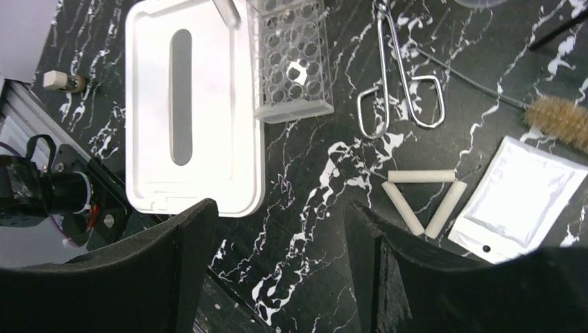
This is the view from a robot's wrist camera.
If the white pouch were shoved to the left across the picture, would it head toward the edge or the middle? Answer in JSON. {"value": "the middle"}
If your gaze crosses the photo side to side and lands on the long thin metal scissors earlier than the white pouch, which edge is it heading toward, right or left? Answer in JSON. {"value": "right"}
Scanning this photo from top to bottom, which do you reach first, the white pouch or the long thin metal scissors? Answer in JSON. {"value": "the long thin metal scissors"}
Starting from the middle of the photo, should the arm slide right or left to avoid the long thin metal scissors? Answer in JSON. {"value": "left"}
